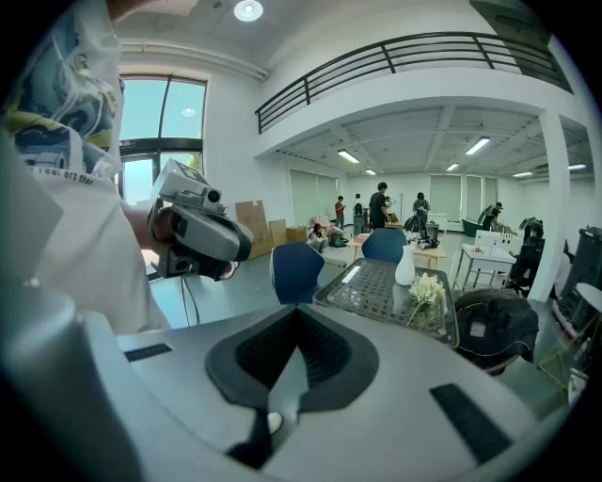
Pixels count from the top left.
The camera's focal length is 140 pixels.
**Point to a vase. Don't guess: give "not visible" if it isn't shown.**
(403, 265)

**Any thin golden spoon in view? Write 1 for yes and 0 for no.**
0

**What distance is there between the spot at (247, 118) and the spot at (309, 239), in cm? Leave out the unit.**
360

